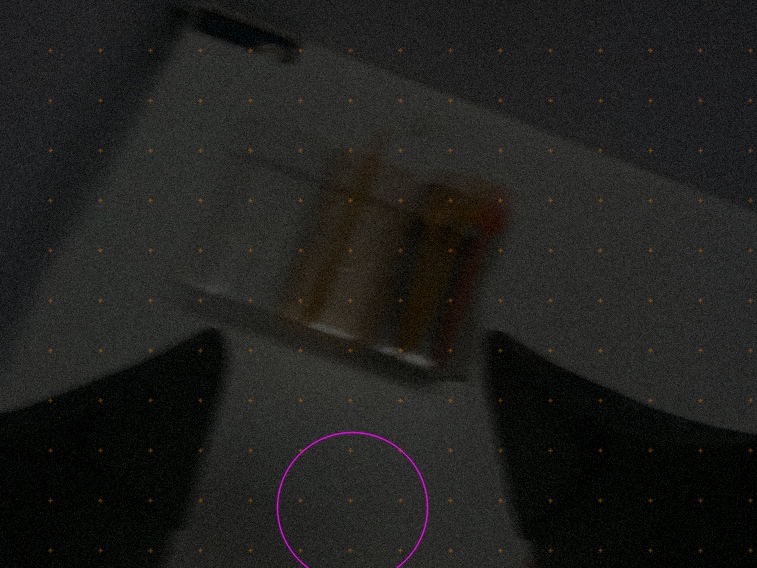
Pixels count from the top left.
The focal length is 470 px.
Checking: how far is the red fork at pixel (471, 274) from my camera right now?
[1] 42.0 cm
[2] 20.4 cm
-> 1
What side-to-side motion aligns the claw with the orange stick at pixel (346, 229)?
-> left 1.7 cm
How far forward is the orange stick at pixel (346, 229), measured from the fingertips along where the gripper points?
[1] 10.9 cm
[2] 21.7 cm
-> 2
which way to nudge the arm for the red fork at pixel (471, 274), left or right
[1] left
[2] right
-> 2
